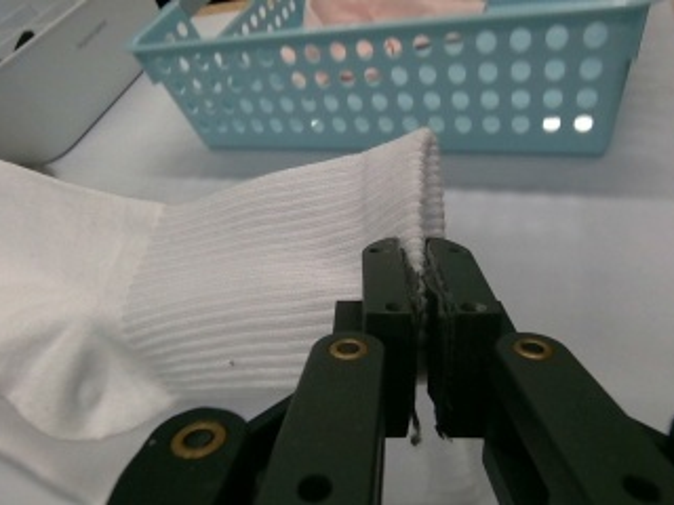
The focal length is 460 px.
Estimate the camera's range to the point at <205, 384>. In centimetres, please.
About 16.6 centimetres.
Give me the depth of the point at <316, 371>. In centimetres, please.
About 6.7 centimetres.
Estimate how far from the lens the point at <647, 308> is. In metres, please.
About 0.172 metres.
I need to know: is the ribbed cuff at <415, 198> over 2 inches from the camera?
Yes.
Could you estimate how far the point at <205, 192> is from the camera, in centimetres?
About 31.0 centimetres.
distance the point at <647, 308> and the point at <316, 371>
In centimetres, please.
About 16.5 centimetres.
